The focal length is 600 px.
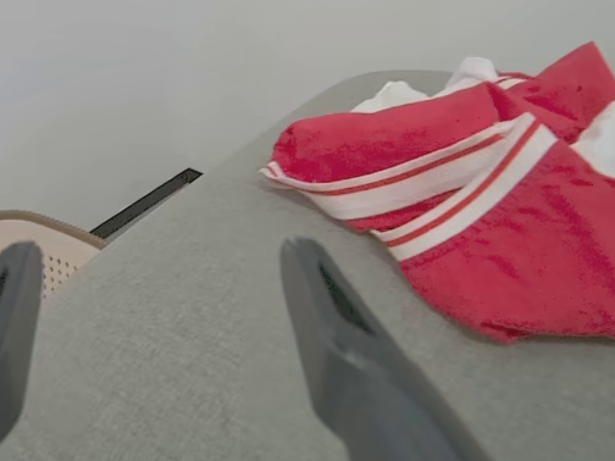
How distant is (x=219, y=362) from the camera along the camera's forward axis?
27.8 centimetres

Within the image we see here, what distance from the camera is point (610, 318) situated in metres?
0.283

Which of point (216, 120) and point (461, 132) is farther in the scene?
point (216, 120)

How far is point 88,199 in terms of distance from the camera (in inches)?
36.96

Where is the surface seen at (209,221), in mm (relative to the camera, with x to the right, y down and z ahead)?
(-57, -5, 352)

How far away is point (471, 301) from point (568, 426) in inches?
2.26

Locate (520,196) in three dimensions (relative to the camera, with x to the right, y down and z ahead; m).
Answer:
(0.092, -0.016, 0.297)

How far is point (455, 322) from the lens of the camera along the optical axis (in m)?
0.296

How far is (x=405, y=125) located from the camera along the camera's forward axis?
0.337 meters

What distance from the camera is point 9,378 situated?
79mm

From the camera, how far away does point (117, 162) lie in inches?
37.55

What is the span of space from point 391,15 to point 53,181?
20.61 inches

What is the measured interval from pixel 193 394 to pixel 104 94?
0.697 meters

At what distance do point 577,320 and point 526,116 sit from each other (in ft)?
0.308

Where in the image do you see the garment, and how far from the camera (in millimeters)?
(533,222), 294 millimeters

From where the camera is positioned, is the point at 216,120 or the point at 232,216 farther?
the point at 216,120

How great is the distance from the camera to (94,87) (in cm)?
83.6

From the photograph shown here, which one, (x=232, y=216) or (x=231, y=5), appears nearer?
(x=232, y=216)
